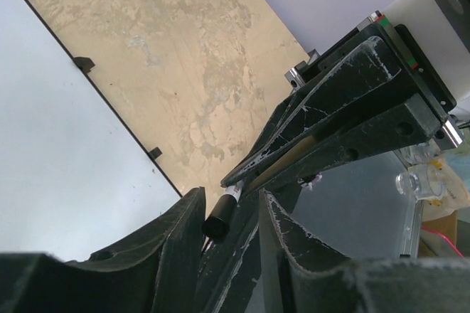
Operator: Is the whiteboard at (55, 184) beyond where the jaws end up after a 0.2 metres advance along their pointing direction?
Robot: No.
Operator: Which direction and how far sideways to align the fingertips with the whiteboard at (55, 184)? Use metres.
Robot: 0.17 metres left.
